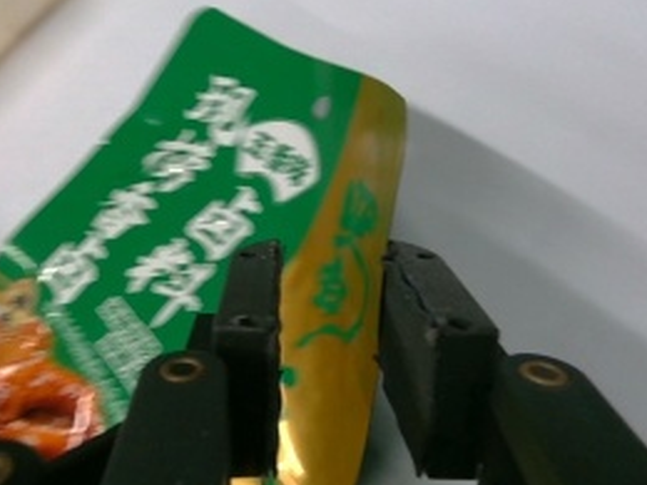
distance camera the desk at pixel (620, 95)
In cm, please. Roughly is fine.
17
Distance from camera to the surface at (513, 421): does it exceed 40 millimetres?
Yes
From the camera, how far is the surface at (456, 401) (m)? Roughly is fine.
0.07
